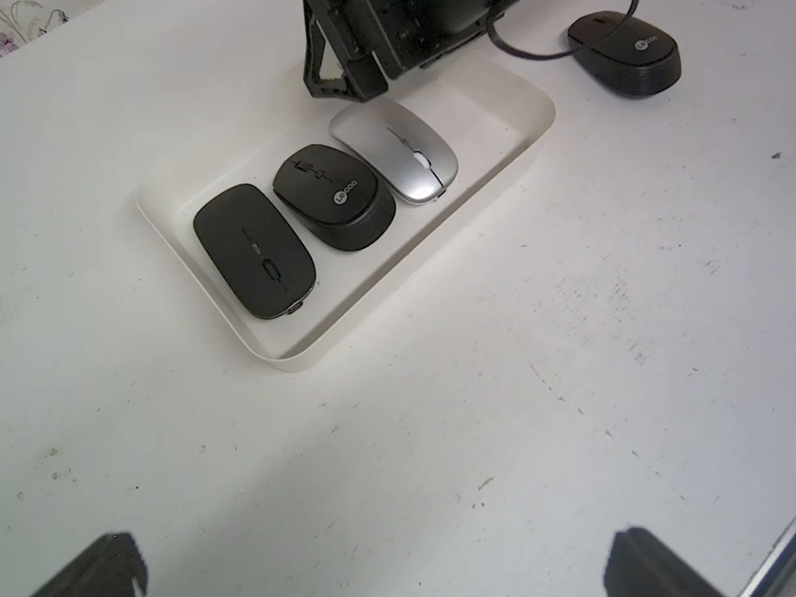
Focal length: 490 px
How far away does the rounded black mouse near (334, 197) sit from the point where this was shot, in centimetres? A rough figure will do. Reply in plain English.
Maybe 35 cm.

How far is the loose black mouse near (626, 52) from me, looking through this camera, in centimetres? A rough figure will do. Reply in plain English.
It's roughly 39 cm from the lens.

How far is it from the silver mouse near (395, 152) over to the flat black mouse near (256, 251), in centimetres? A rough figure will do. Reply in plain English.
Roughly 13 cm in a straight line.

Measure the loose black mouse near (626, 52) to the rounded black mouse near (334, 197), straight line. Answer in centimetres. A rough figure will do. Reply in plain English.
I get 26 cm.

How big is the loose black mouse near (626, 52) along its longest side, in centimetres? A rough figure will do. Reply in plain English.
It's about 10 cm long.

